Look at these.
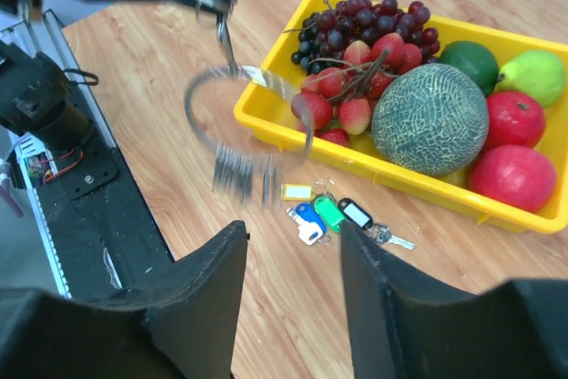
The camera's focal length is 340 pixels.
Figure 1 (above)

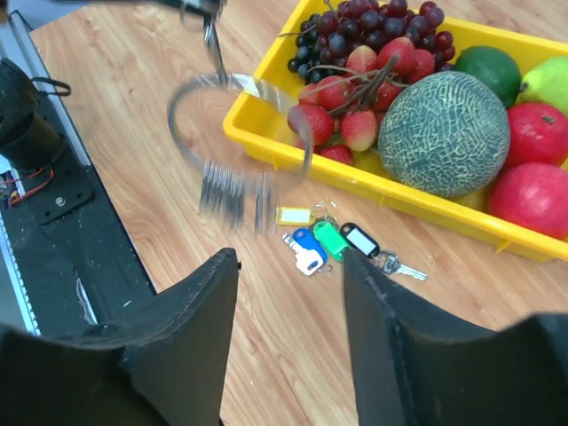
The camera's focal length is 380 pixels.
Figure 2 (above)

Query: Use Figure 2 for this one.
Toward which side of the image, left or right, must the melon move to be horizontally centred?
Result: left
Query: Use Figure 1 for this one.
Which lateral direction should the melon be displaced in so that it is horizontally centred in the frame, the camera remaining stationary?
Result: left
